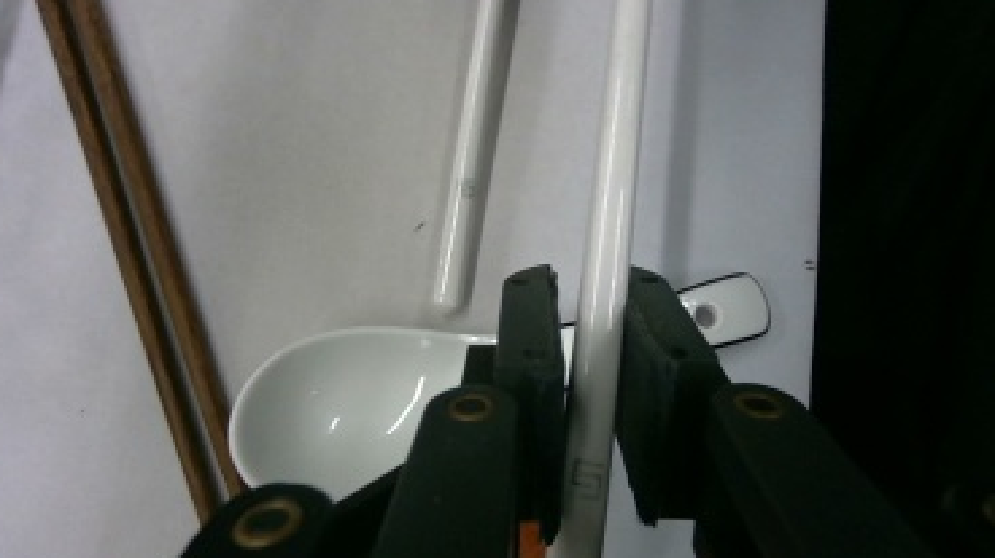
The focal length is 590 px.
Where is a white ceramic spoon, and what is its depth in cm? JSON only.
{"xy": [330, 403], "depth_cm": 14.1}
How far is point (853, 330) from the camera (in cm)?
20.7
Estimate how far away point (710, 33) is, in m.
0.172
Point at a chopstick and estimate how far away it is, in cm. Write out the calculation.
Position in the image: (171, 332)
Opposite edges: (112, 236), (166, 219)
Size in pixels = √((166 - 112)² + (236 - 219)²) = 57 px
True size ≈ 1.5 cm
Distance from the camera = focal length × true size / size in pixels = 590 × 1.5 / 57 = 15.5 cm
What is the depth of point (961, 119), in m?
0.205
